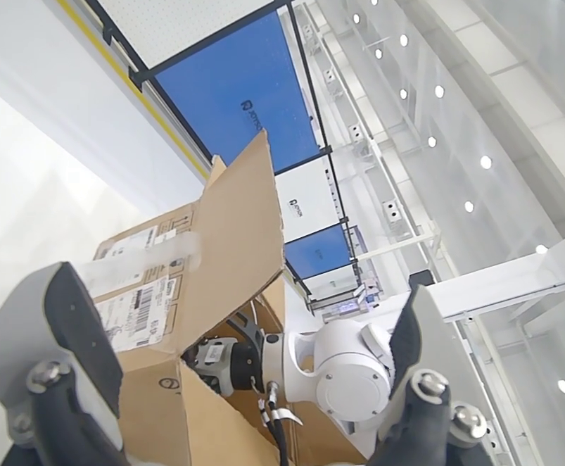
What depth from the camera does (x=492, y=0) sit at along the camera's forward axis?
530.9cm

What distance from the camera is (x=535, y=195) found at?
5206mm

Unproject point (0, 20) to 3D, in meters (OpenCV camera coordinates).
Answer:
(-1.173, -0.902, 1.316)

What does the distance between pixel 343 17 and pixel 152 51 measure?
20.413ft

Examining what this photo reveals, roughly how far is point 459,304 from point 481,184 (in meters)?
1.995

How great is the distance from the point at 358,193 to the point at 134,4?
203.04 inches

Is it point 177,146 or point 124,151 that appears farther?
point 177,146

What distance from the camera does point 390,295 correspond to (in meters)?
6.440

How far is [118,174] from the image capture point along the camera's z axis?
180.5 cm

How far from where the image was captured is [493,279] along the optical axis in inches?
200.21

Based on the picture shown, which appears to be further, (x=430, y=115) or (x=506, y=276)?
(x=430, y=115)

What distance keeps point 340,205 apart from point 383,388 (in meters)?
4.015

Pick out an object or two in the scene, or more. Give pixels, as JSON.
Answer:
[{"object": "box", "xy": [175, 351]}]

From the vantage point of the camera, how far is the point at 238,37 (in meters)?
2.424

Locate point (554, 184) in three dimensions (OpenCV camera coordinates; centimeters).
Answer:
(378.9, -68.1, 501.6)

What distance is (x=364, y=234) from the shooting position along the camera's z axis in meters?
6.503

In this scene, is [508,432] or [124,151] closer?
[124,151]

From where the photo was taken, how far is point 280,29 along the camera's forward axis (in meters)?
2.461
